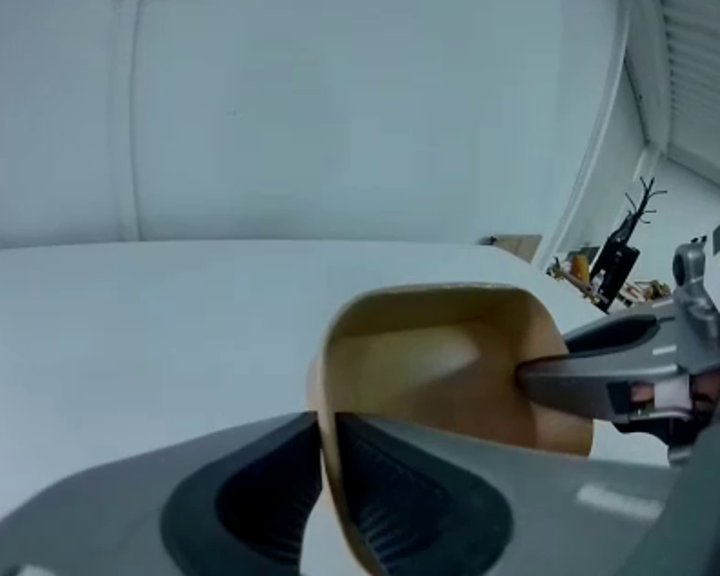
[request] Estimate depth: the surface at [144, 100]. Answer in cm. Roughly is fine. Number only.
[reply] 28
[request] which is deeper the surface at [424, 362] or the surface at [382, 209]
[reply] surface at [382, 209]
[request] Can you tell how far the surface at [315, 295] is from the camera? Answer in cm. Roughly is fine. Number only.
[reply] 36
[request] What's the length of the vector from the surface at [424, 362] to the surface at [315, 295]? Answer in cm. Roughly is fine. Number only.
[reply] 22
